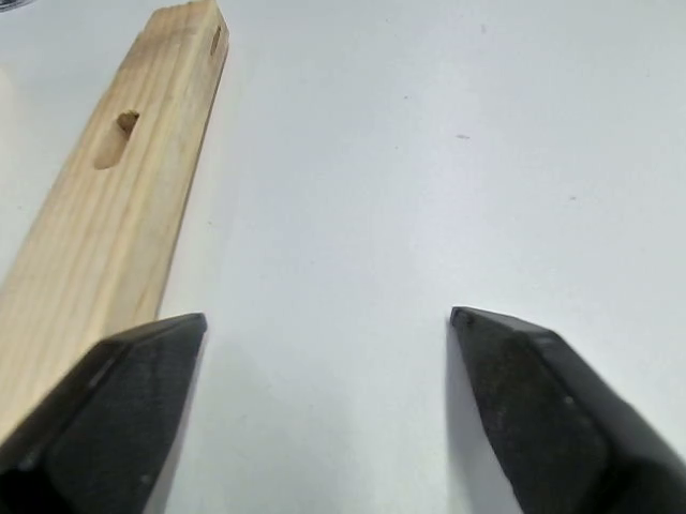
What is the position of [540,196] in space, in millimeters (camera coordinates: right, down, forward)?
(76, -33, 121)

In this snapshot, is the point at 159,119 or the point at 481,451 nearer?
the point at 481,451

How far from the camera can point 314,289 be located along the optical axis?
0.112 metres

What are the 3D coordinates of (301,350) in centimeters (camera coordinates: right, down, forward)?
(-1.1, 2.1, 10.2)

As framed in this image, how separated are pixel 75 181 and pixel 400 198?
12.3cm

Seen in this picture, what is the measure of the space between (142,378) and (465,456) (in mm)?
80

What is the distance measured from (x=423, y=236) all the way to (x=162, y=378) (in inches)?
3.64

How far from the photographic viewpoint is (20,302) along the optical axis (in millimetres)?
100

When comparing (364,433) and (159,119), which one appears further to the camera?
(159,119)

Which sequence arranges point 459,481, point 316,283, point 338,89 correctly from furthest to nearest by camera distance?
1. point 338,89
2. point 316,283
3. point 459,481

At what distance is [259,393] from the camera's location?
97 millimetres

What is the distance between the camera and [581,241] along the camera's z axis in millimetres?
112

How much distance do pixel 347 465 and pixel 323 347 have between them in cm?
3.3

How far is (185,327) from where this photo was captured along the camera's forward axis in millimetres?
90

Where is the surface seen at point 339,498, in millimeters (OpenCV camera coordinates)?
(0, 55, 83)

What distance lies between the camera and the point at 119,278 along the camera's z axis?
0.324 ft

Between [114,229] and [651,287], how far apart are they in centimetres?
17.4

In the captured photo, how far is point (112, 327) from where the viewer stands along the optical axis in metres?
0.094

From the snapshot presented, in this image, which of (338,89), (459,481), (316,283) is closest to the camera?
(459,481)

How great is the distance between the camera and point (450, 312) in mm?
104

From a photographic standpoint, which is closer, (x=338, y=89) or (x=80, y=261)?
(x=80, y=261)

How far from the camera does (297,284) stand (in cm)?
11.4

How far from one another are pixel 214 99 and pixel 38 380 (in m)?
0.145
